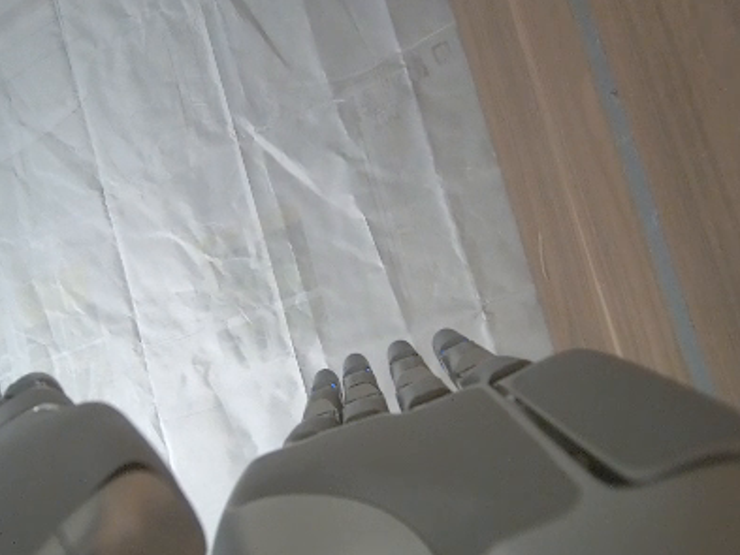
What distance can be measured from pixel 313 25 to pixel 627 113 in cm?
45.4

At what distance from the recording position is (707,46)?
0.224m

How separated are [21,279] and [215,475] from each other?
0.454 meters

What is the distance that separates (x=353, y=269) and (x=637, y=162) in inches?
13.28

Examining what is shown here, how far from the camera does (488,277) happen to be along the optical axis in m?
0.565

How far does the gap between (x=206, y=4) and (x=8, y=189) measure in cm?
44.0

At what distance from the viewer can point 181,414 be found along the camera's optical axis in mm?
576

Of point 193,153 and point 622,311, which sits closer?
point 622,311

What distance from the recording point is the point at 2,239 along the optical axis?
622 millimetres

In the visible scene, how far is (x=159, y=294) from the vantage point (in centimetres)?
59.3

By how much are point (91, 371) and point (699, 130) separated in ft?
2.371

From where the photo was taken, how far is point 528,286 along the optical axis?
0.565 meters

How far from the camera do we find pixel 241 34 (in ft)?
2.008

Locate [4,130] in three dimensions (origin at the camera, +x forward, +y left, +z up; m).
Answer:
(0.638, 0.635, 0.239)

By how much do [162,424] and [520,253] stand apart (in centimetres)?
54.4

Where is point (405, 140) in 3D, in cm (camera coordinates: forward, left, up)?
(58.3, -4.0, 16.4)

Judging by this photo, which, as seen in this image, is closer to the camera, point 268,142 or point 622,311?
point 622,311

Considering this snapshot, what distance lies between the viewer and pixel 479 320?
56.2 cm

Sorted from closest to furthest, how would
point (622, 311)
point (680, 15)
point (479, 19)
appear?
point (680, 15)
point (622, 311)
point (479, 19)

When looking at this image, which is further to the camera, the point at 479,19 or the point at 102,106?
the point at 102,106

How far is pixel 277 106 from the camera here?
599 millimetres

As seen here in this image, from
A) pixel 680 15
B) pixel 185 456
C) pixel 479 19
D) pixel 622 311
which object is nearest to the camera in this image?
pixel 680 15

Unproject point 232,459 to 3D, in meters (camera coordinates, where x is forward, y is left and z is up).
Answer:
(0.566, 0.199, -0.243)
